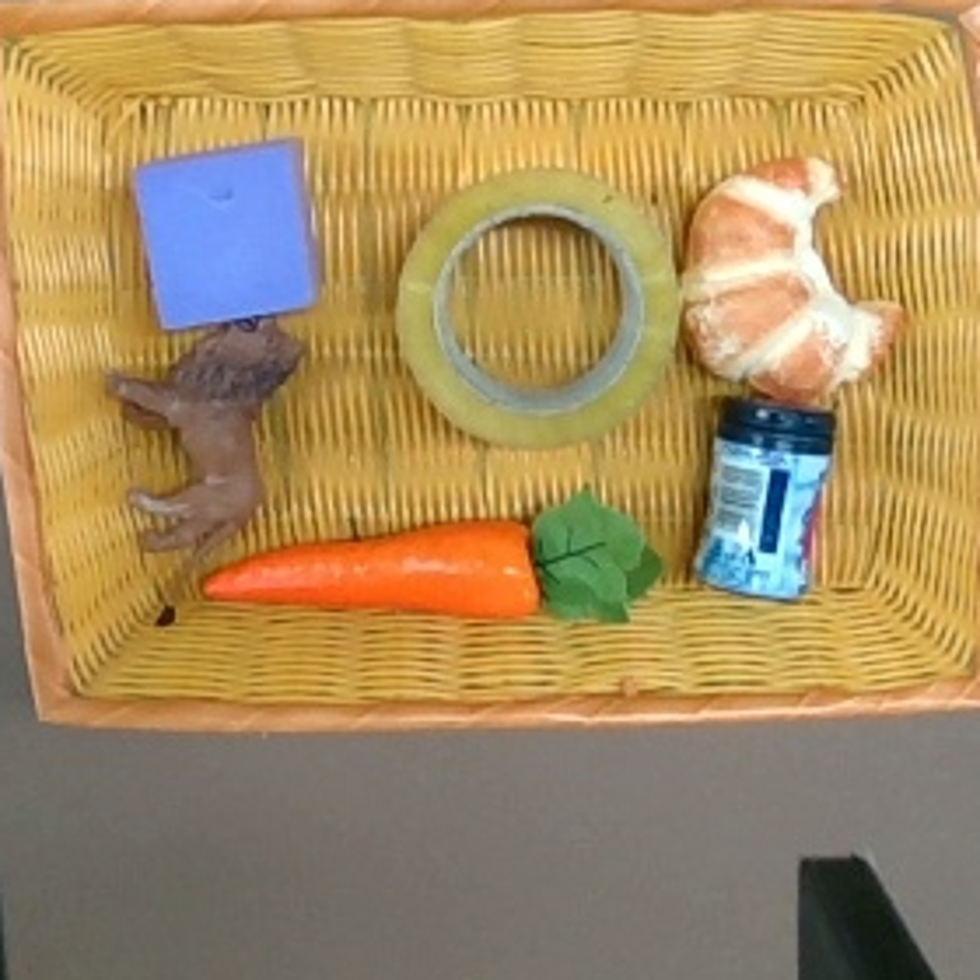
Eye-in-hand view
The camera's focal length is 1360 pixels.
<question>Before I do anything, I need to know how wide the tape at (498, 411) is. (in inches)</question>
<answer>4.4 inches.</answer>
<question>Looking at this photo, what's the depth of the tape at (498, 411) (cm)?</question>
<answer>55.4 centimeters.</answer>
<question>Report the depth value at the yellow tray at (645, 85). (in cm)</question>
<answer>55.8 centimeters.</answer>
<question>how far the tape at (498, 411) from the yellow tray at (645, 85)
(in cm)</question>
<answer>14.7 centimeters.</answer>
